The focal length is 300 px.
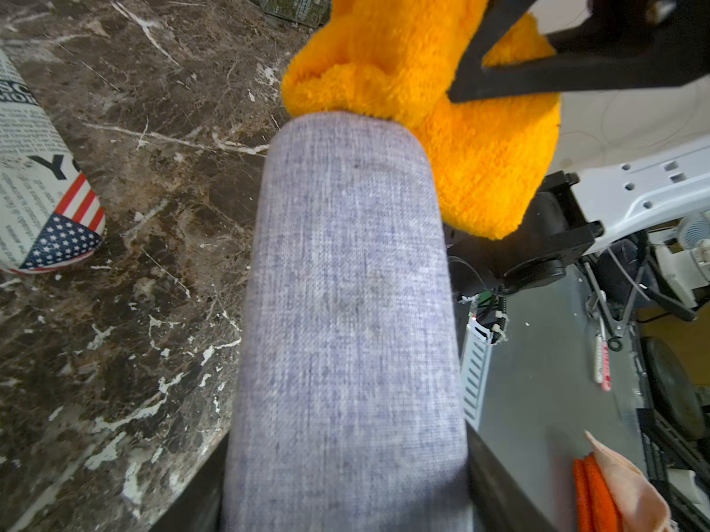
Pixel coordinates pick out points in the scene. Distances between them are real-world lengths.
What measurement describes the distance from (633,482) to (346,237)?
0.49m

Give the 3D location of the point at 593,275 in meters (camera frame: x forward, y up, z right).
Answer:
(0.613, -0.018, 0.484)

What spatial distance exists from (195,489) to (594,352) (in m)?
0.66

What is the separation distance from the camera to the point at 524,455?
34.3 centimetres

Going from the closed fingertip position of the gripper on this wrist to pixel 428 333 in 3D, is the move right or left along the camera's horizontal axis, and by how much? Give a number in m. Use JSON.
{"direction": "right", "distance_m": 0.021}

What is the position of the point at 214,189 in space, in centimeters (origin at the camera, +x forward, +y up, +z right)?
(25.4, 6.2, -12.1)

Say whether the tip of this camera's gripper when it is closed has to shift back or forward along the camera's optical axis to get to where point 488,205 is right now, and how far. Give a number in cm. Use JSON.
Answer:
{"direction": "forward", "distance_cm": 4.0}

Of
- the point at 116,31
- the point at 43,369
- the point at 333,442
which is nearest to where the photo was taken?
the point at 333,442

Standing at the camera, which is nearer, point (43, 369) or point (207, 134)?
point (43, 369)

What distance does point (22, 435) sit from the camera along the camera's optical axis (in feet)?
0.49

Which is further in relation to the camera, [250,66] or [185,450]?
[250,66]

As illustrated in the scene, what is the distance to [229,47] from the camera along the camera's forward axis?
0.32 meters

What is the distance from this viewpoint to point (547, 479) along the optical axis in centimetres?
35.0

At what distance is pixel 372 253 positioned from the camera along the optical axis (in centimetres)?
8.4

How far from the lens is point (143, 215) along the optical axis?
0.22 m

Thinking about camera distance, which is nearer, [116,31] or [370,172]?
[370,172]

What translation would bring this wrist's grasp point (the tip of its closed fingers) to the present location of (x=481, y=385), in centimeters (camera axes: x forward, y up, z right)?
(24.8, -7.7, 14.6)

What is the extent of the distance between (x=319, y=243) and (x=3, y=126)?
0.21 m

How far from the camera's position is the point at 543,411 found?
1.285ft

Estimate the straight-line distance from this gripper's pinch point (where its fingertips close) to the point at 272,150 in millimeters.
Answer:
90

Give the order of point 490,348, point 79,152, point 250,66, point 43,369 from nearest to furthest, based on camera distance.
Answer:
1. point 43,369
2. point 79,152
3. point 250,66
4. point 490,348

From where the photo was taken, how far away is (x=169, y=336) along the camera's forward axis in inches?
7.82

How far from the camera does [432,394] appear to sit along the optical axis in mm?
75

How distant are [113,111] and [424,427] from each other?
30.1 centimetres

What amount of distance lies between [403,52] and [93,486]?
23.9 cm

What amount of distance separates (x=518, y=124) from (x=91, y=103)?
0.29 metres

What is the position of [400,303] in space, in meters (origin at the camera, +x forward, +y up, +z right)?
(0.080, -0.009, 0.012)
